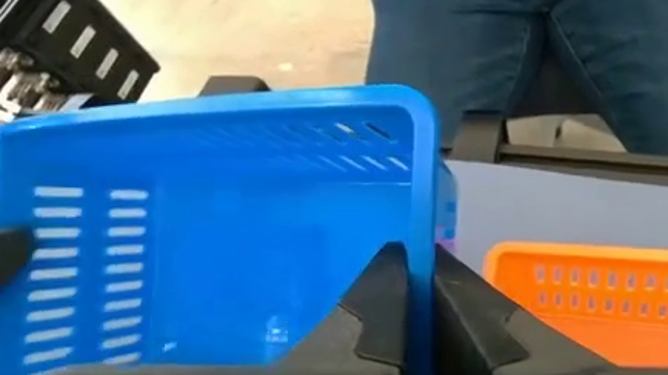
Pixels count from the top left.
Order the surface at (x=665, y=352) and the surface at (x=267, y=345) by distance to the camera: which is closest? surface at (x=267, y=345)
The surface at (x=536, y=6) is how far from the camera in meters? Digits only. 0.529
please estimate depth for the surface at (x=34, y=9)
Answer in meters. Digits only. 0.581
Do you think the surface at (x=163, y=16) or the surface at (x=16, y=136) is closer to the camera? surface at (x=16, y=136)
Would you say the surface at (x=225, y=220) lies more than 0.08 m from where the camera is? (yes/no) yes
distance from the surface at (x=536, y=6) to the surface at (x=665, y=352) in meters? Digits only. 0.425
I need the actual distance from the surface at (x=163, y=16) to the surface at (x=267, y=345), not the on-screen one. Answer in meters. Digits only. 1.669
